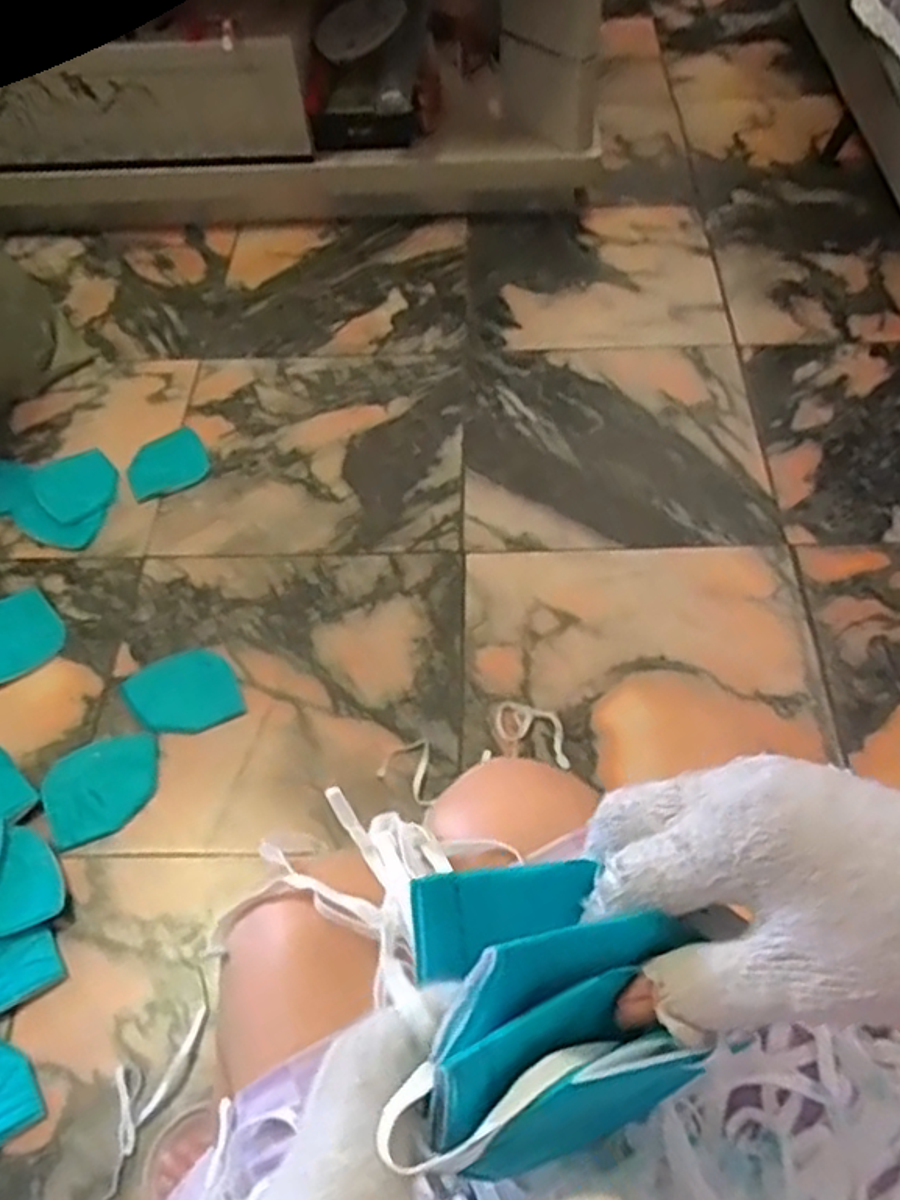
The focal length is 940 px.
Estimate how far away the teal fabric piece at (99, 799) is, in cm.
98.9
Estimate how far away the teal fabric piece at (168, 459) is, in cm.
127.2
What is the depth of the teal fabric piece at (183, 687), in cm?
105.3
